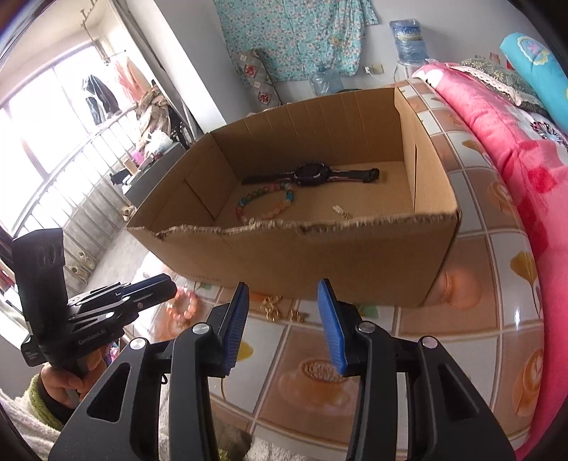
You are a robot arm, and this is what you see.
> The spot at x=201, y=360 and the spot at x=366, y=204: how much farther off is the second one, in inches?
About 7.1 inches
> Please report the distance between the lens and the spot at x=375, y=143. (in inches)
About 10.6 inches
> Determine whether the spot at x=415, y=170 is positioned at a distance of less than 3 inches from the camera.
Nope
